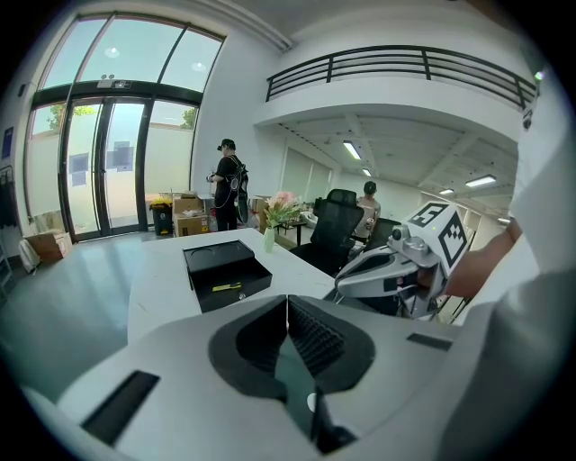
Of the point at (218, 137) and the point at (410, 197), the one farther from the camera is the point at (410, 197).
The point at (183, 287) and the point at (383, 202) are 591 cm apart.
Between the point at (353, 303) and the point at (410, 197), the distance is 492 cm.
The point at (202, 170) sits 227 cm from the camera.
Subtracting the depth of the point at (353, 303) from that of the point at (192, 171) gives 89 cm.
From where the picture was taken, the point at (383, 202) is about 452 cm away.
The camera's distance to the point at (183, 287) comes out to 36 cm.
